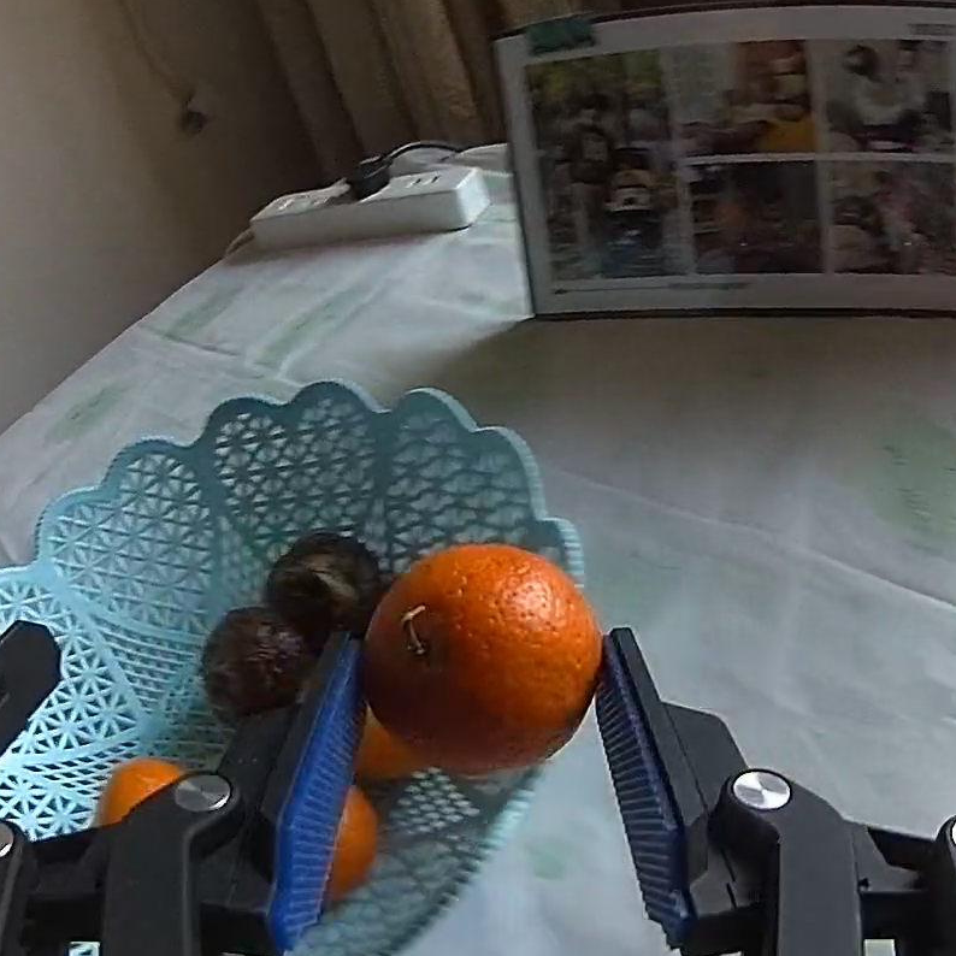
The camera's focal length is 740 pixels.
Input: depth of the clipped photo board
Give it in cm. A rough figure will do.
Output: 27 centimeters.
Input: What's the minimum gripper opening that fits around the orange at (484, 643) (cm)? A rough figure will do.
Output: Maybe 4 centimeters.
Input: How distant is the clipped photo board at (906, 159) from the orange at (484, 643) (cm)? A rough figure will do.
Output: The distance is about 29 centimeters.
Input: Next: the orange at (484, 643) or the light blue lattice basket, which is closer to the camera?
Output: the orange
